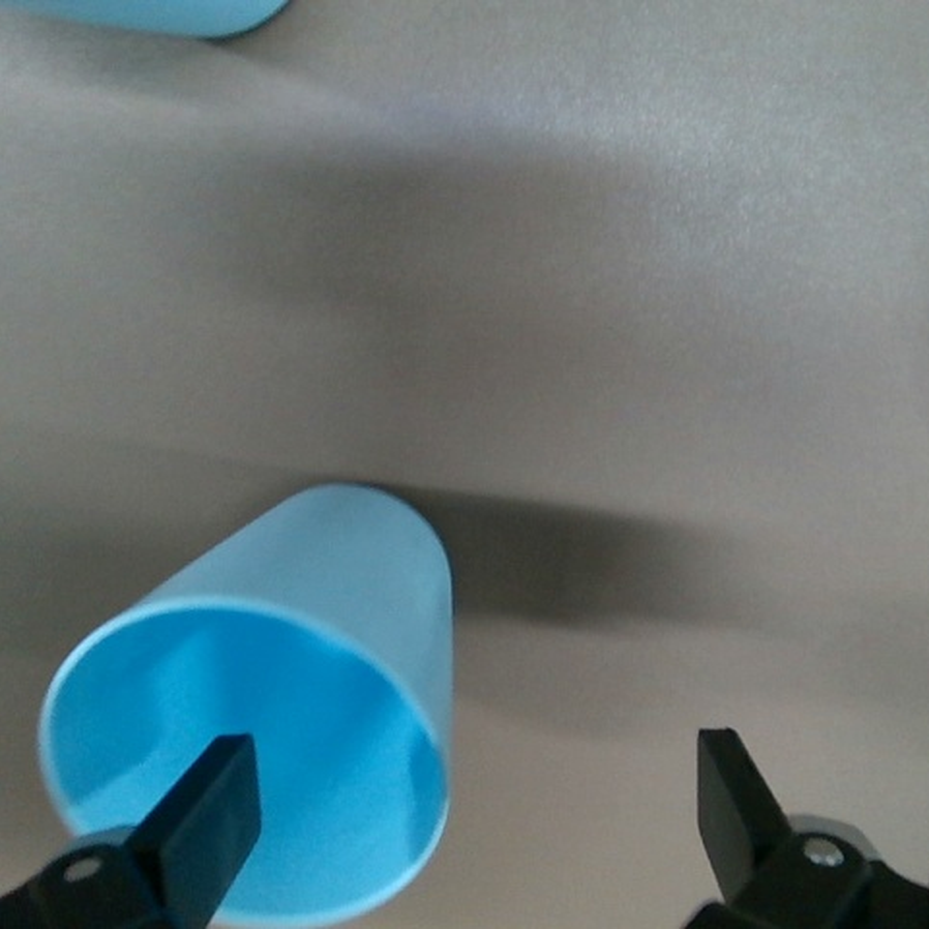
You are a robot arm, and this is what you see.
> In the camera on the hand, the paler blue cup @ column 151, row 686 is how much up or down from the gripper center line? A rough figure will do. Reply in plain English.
That's 0.01 m up, gripper frame.
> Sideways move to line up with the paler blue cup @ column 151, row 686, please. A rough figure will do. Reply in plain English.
Best guess: 0.08 m to the left.
